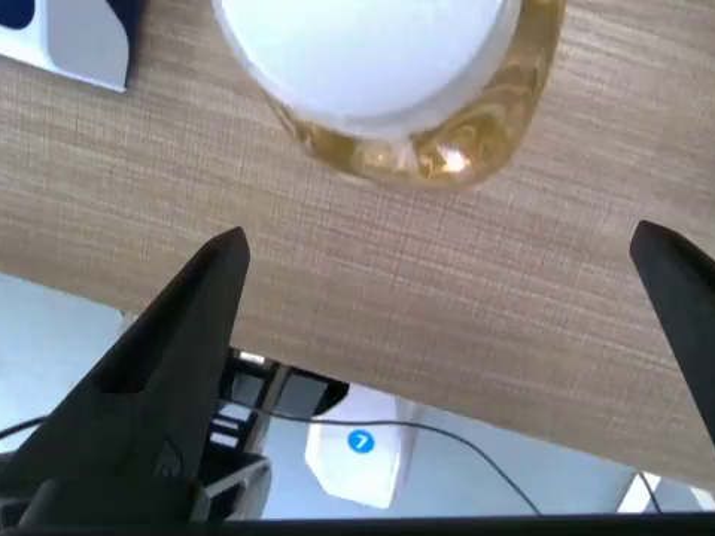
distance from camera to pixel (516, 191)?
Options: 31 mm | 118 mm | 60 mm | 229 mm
229 mm
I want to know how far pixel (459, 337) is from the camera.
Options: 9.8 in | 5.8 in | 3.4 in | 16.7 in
9.8 in
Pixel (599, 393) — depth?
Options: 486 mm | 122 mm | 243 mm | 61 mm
243 mm
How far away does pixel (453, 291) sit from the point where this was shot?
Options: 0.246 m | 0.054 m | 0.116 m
0.246 m
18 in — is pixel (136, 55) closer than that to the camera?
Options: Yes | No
Yes
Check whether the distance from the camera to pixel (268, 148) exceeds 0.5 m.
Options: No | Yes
No
